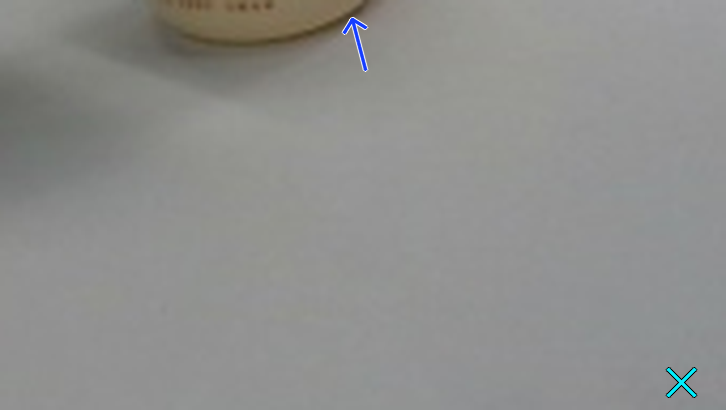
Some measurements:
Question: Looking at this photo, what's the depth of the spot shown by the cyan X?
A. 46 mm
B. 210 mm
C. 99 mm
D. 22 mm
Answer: B

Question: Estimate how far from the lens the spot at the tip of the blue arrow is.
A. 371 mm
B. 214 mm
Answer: A

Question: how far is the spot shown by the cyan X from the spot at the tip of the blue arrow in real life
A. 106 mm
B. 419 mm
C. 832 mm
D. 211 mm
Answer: D

